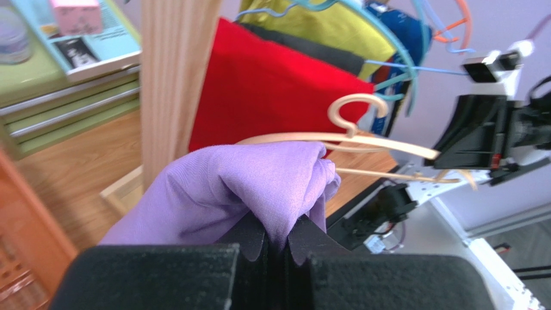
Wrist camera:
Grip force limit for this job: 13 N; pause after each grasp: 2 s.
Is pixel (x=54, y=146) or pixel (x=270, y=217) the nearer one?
pixel (x=270, y=217)

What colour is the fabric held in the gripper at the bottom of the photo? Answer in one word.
Purple

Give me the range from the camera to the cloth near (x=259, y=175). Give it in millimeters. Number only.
108

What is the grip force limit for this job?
13 N

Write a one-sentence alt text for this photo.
A gripper holds a piece of fabric near some hangers while another robot arm reaches in from the right.

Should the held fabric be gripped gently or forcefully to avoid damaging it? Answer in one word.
Gently

